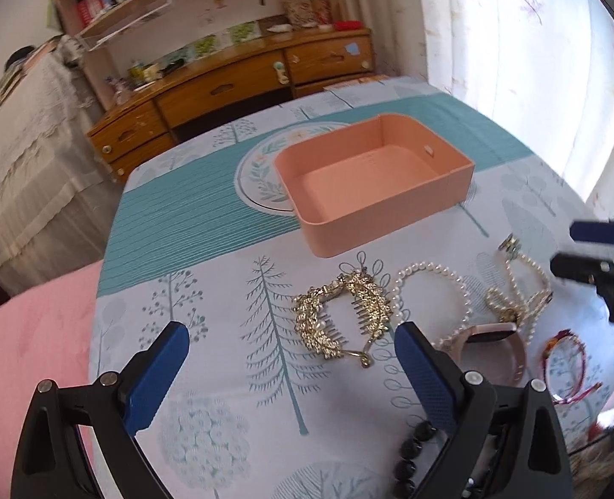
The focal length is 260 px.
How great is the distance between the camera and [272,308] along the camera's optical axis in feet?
0.709

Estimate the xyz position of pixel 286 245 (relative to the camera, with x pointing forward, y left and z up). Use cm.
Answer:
(25.3, 1.9, 0.4)

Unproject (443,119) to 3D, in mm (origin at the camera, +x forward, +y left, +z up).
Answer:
(345, -224, 209)

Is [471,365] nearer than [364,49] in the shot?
Yes

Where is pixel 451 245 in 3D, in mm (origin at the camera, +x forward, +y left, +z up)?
(216, -133, 3)

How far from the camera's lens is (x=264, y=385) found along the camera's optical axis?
17.7 cm

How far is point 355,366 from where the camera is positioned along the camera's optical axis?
17.5cm

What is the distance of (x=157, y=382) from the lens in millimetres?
74

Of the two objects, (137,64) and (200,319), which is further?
(137,64)

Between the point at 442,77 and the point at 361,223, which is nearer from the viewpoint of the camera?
the point at 361,223

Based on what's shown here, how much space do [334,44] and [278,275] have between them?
92.2 cm

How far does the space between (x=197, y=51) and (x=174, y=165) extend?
1.137 metres

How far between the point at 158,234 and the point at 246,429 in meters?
0.262

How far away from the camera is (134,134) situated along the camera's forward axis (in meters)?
0.795

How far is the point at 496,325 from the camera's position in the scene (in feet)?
0.471

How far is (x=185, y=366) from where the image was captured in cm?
19.5

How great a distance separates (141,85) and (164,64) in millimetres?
180

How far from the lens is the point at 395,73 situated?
80.9 cm

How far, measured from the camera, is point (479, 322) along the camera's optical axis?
170 mm

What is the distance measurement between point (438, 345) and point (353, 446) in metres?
0.095

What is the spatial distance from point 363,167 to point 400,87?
0.973 ft

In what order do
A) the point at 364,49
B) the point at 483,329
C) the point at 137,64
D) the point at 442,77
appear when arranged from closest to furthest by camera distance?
the point at 483,329, the point at 442,77, the point at 364,49, the point at 137,64

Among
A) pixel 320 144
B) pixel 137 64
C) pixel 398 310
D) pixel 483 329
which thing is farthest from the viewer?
pixel 137 64
